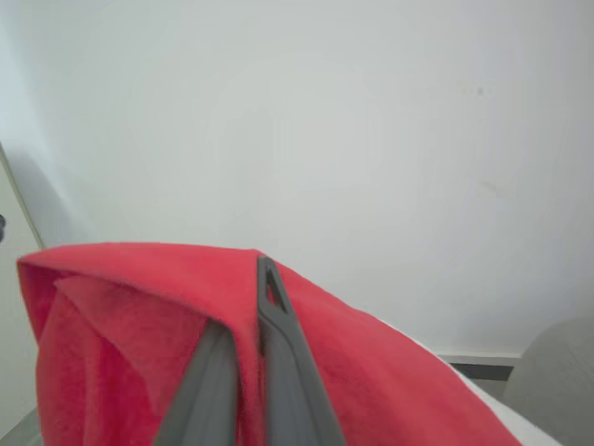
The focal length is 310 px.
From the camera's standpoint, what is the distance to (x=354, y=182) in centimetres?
62.8

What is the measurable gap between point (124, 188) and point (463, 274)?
844 millimetres

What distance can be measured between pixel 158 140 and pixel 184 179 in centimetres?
11.1

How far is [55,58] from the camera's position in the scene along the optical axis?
69.9 centimetres

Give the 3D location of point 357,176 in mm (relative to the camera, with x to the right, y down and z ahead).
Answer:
(116, -91, 623)

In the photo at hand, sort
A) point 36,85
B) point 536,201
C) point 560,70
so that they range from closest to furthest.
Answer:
point 560,70 < point 536,201 < point 36,85

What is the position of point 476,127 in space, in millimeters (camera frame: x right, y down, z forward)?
(296, -158, 545)

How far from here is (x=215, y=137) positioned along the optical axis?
2.203 ft

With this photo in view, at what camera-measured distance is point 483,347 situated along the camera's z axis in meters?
0.676

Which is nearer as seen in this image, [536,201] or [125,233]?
[536,201]

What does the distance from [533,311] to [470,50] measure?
1.629 ft

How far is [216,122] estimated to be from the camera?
0.659 metres

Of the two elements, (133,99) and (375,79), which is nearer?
(375,79)

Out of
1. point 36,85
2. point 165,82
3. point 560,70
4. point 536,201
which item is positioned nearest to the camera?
point 560,70

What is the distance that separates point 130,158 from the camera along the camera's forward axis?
749mm

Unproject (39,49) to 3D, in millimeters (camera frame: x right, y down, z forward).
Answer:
(-657, -450, 701)

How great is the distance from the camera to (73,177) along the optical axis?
825 mm

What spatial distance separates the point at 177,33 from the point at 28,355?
2.668ft

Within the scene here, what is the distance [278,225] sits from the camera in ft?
2.309

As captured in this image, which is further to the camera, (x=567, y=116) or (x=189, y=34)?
(x=189, y=34)

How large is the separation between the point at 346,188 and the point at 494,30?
1.076ft

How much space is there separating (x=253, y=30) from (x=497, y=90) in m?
0.429

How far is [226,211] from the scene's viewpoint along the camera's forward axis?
28.71 inches
